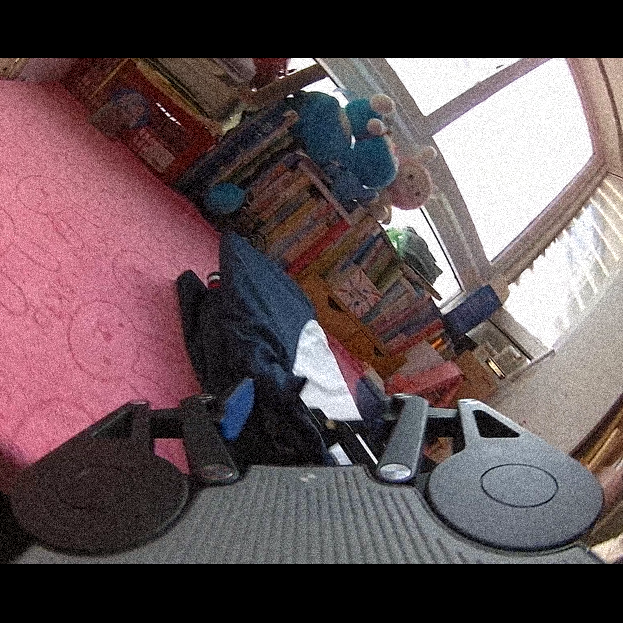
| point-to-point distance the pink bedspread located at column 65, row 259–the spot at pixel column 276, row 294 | 20.7cm |
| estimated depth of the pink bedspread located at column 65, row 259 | 17.8cm |
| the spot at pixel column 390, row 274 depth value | 86.7cm |
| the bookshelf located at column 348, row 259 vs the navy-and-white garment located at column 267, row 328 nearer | the navy-and-white garment |
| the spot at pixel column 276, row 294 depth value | 31.0cm |
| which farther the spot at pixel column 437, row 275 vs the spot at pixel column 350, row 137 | the spot at pixel column 437, row 275 |
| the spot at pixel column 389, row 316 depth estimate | 88.7cm |
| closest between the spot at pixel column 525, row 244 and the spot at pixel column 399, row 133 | the spot at pixel column 399, row 133 |
